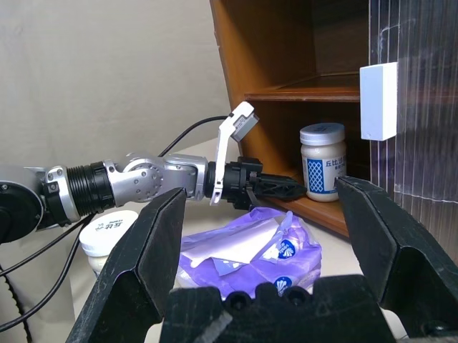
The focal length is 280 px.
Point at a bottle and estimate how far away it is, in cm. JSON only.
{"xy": [323, 149], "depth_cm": 33.2}
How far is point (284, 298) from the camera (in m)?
0.06
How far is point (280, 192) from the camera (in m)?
0.36
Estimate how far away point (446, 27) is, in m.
0.19
